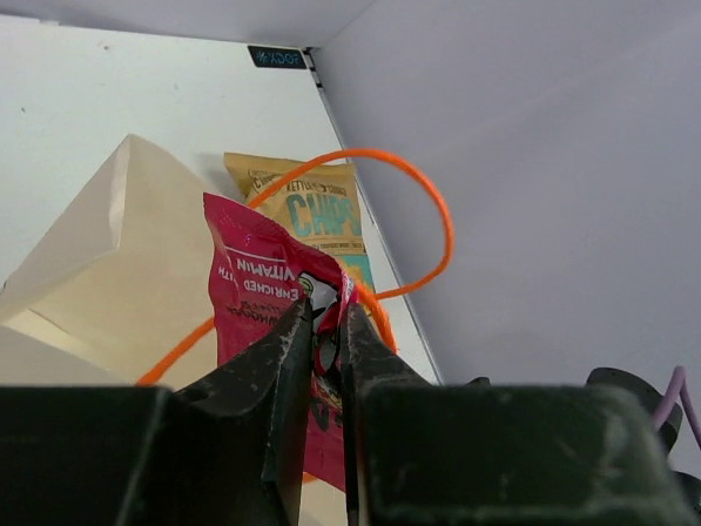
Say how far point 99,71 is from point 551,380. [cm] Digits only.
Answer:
72.6
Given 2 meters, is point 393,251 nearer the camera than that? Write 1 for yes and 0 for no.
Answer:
1
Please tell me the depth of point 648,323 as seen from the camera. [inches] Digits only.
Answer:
23.6
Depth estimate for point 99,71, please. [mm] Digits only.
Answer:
481
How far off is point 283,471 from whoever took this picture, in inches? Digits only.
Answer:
3.3
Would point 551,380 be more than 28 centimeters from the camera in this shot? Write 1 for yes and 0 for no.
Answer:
1
